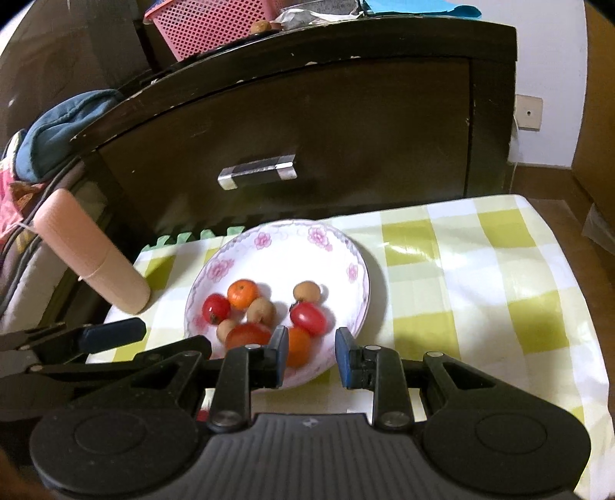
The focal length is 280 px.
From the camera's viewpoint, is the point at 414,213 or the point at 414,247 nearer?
the point at 414,247

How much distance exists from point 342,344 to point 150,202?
0.371 meters

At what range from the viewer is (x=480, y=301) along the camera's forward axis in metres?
0.227

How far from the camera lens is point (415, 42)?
0.563 feet

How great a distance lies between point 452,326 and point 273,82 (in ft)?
0.897

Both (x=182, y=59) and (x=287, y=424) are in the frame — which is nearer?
(x=287, y=424)

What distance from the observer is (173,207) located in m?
0.368

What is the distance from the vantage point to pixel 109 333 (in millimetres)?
159

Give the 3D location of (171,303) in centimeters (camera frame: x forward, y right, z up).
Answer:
(33.1, -17.5, -4.6)

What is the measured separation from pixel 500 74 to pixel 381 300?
248 millimetres

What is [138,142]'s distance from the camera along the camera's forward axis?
11.25 inches

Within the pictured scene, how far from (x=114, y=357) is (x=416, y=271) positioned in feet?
1.235

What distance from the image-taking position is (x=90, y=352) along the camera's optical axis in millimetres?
145

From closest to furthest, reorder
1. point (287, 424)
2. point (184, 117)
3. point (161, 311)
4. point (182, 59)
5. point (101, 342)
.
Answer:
point (287, 424) → point (101, 342) → point (184, 117) → point (161, 311) → point (182, 59)

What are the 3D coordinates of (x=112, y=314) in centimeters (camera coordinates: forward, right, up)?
(34.6, -29.1, -6.9)

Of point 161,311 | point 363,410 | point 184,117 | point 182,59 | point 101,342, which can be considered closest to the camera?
point 101,342

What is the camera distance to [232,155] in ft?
0.972

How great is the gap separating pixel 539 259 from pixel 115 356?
0.505 metres

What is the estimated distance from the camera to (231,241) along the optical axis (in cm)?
31.5

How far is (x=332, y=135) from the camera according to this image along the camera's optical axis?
0.263 meters

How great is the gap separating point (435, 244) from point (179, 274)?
1.040 feet

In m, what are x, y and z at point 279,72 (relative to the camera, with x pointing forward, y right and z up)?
(0.216, -0.027, 0.177)

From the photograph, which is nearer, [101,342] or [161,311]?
[101,342]
